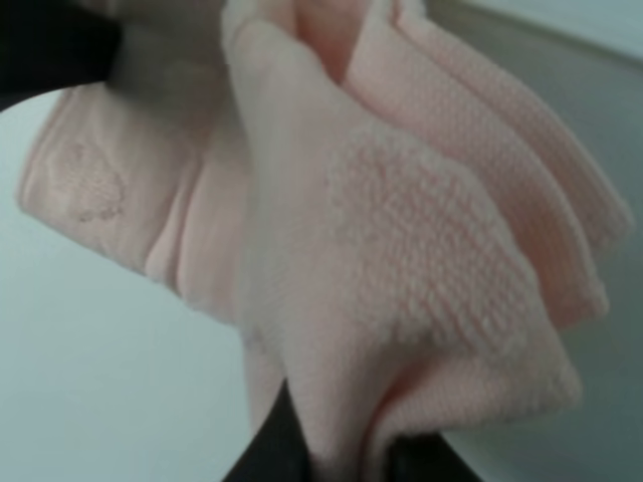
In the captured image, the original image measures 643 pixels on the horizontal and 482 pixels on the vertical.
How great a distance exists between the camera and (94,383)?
0.25 m

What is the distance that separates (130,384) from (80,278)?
0.04m

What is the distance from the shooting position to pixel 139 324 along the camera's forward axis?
0.23 m

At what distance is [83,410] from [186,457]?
0.166 feet

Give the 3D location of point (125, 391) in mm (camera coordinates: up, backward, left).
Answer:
(-58, -242, 78)

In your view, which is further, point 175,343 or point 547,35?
point 175,343

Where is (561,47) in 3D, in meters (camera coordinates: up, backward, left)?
(0.049, -0.154, -0.059)

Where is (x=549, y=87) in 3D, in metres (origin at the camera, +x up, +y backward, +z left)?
(0.040, -0.157, -0.057)

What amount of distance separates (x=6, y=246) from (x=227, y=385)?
11.5 cm

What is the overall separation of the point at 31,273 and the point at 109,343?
1.82 inches

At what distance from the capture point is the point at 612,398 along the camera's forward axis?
6.32 inches

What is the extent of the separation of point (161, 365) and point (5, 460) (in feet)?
0.36

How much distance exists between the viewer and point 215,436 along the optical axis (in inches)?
8.99

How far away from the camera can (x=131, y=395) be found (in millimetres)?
241

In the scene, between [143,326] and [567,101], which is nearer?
[567,101]

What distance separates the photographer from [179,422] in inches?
9.20

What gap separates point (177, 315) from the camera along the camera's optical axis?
0.731ft

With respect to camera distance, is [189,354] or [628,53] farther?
[189,354]

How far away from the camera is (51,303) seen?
25.1cm

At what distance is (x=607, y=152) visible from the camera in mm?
154
